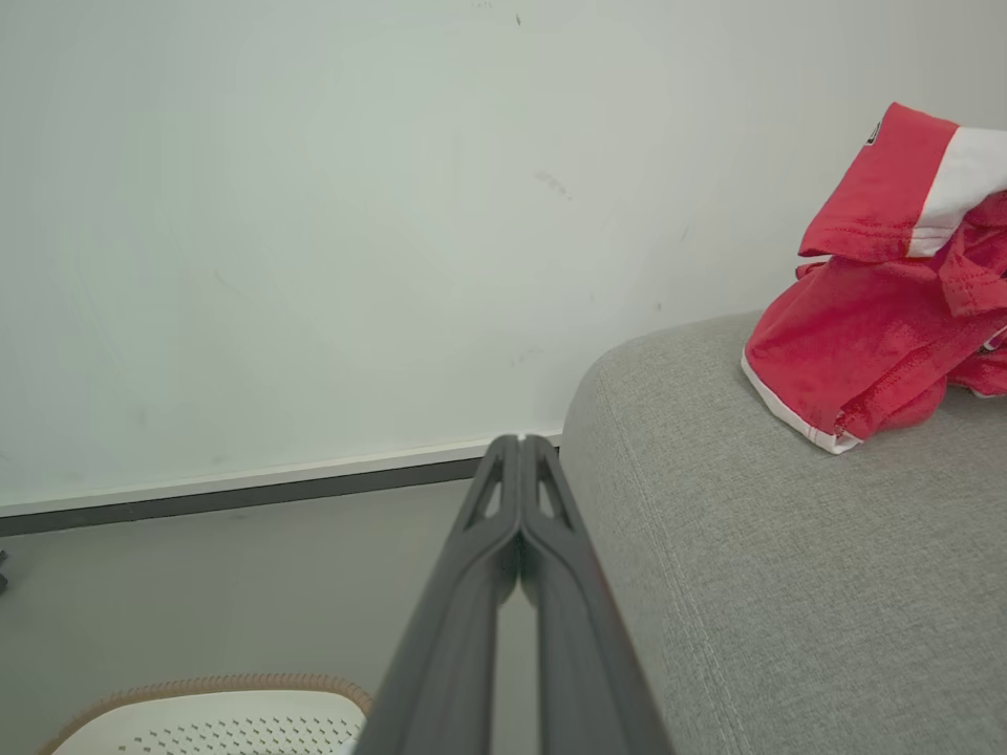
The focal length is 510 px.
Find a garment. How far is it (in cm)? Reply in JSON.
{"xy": [960, 295], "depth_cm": 22.5}
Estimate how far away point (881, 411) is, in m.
0.252
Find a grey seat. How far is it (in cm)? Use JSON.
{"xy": [922, 594], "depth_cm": 20.2}
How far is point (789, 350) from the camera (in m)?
0.305
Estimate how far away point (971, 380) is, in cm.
25.6
